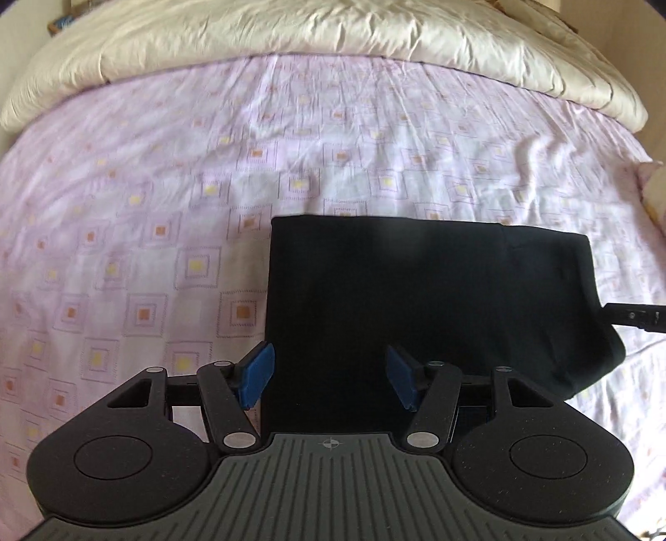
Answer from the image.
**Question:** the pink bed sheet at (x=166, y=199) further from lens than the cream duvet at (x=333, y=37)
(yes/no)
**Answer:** No

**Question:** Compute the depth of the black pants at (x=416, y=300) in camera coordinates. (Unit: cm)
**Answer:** Around 23.9 cm.

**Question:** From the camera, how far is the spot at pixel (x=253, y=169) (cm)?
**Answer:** Its depth is about 29.7 cm.

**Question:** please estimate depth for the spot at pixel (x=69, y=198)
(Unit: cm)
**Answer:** Close to 27.3 cm.

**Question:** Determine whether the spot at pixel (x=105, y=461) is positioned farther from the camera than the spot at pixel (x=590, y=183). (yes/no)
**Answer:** No

